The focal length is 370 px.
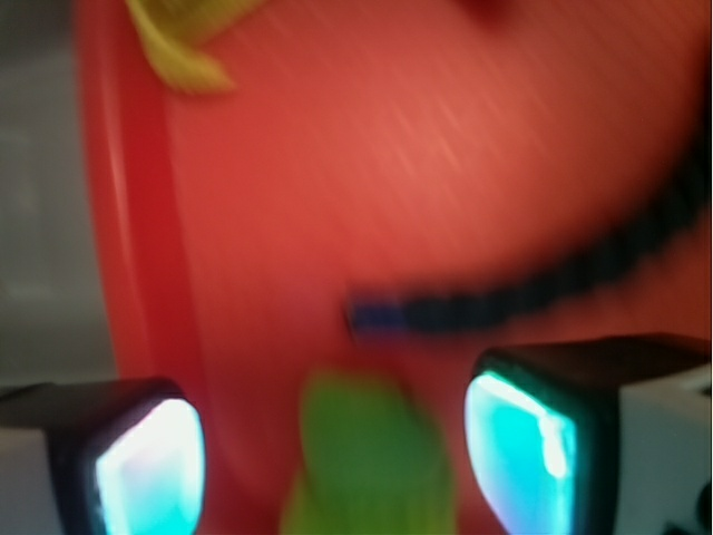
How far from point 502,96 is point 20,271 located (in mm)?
183

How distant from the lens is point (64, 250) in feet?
0.431

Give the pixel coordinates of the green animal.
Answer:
(368, 456)

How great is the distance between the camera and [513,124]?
10.3 cm

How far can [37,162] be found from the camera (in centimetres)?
12.8

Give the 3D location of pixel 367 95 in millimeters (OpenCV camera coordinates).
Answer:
(8, -52, 107)

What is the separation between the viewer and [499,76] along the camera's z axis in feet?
0.334

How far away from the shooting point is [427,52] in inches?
4.08

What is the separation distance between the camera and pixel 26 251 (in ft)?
0.441

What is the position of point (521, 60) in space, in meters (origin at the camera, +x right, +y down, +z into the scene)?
(0.053, -0.061, 0.101)

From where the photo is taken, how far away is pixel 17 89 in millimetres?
126

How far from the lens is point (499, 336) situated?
109 millimetres
